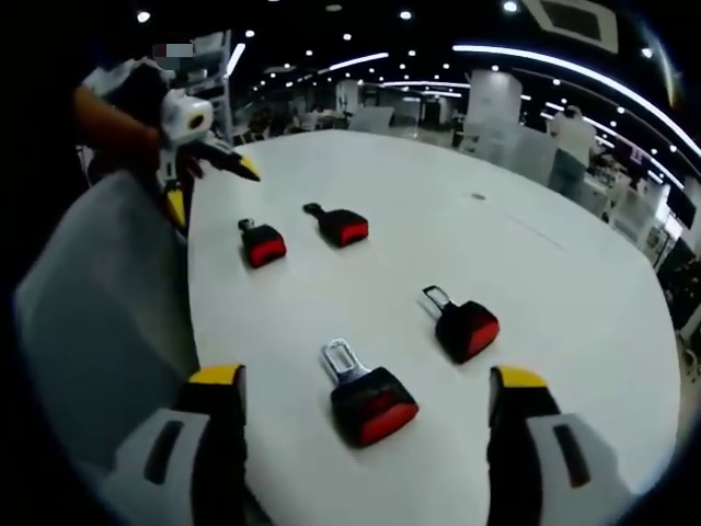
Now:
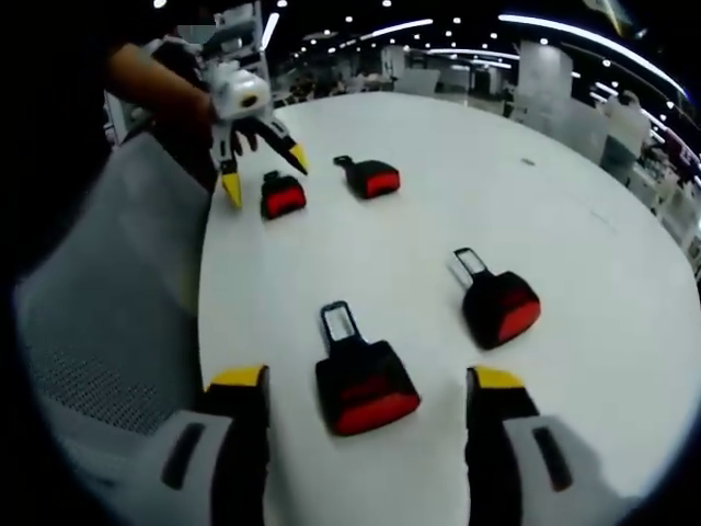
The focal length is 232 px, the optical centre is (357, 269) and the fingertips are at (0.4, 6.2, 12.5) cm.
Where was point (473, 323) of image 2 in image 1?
[446, 345]
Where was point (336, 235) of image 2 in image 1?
[319, 281]
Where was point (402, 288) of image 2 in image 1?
[384, 324]
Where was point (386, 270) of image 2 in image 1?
[367, 309]
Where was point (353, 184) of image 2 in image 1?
[326, 233]
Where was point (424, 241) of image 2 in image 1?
[395, 282]
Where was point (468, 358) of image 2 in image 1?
[446, 373]
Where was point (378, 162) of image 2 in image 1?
[347, 211]
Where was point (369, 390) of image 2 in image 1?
[379, 404]
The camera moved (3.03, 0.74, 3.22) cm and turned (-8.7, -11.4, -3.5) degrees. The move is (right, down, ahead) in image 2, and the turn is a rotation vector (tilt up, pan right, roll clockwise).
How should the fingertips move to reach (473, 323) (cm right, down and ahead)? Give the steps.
In image 1: (446, 345)
Lens distortion: too large to triangulate
Depth by eye ~ 14.4 cm
Right of the camera ~ 8.1 cm
Down from the camera ~ 3.8 cm
From the fingertips = (right, down, depth) - fingertips = (8.1, 3.8, 14.4) - (0.4, 6.2, 12.5) = (7.7, -2.4, 1.9) cm
Would the fingertips close on that exact spot? no
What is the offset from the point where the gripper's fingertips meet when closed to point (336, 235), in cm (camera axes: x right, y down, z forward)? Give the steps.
In image 1: (319, 281)
Lens distortion: small
Without the rotation = (319, 281) rotated by (8.7, 11.4, 3.5) degrees = (366, 245)
Parallax in x = 366 - 336 = 30 px
Pixels from centre = 366 - 357 = 9 px
Depth = (focal length * move right - pixels from centre * move ahead) / parallax = (232 * 3.03 - 9 * 3.22) / 30 = (702.96 - 28.98) / 30 = 673.98 / 30 = 22.5 cm
Right of the camera = (x - centre x) * depth / focal length = (336 - 357) * 22.5 / 232 = -2.0 cm
Down from the camera = (y - centre y) * depth / focal length = (235 - 269) * 22.5 / 232 = -3.3 cm
From the fingertips = (right, down, depth) - fingertips = (-2.0, -3.3, 22.5) - (0.4, 6.2, 12.5) = (-2.4, -9.5, 10.0) cm
Would the fingertips close on that exact spot? no
